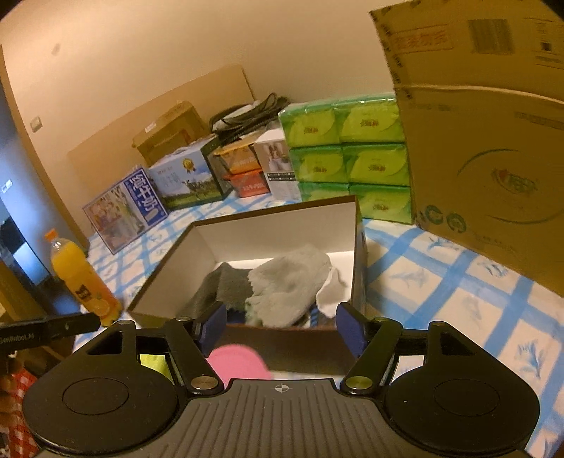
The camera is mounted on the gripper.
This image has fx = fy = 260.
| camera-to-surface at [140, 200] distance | 881 mm. |
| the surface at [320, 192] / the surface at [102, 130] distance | 1513 mm. |
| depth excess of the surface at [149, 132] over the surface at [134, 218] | 424 mm. |
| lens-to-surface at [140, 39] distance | 1171 mm. |
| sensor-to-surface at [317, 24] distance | 875 mm. |
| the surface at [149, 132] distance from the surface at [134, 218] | 729 mm. |
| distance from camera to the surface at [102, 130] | 1265 mm. |
